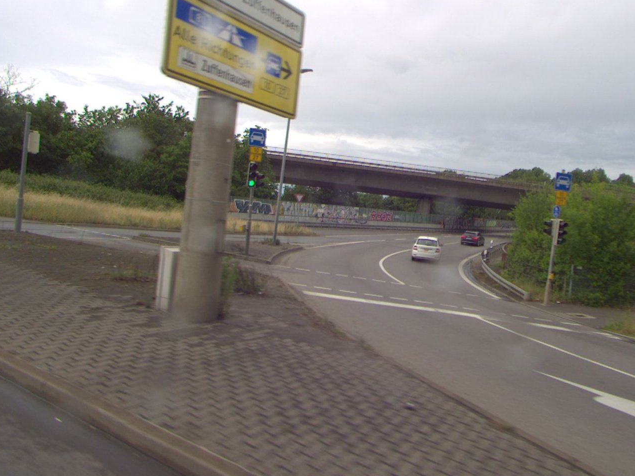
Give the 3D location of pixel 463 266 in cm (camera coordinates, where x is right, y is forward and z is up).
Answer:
(895, 2958, -167)

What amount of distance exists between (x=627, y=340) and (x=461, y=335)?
6098 millimetres

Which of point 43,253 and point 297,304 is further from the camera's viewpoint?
point 43,253

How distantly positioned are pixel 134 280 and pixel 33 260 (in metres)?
2.24

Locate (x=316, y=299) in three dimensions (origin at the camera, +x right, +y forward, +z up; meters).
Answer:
(0.01, 10.82, -1.29)

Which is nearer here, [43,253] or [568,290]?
[43,253]

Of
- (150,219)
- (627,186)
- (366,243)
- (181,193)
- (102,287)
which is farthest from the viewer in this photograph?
(181,193)

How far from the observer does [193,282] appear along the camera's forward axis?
257 inches

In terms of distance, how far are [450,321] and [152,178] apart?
3948 centimetres

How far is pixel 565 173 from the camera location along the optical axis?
16.8 meters

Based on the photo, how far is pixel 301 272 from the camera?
16118 millimetres

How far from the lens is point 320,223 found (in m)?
58.2

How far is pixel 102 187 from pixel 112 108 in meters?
30.4

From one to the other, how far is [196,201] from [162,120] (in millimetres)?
46855

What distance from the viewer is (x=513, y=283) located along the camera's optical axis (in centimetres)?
2160

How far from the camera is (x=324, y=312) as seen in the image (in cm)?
928

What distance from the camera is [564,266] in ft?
60.2

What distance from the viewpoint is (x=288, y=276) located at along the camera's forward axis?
47.7 feet

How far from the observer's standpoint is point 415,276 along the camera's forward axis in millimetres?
21177

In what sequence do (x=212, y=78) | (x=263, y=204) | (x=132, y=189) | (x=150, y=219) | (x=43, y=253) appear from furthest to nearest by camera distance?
(x=263, y=204) → (x=132, y=189) → (x=150, y=219) → (x=43, y=253) → (x=212, y=78)

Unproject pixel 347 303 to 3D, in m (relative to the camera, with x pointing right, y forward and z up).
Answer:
(0.67, 10.85, -1.39)

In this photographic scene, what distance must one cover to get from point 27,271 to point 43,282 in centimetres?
81

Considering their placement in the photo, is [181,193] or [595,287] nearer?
[595,287]
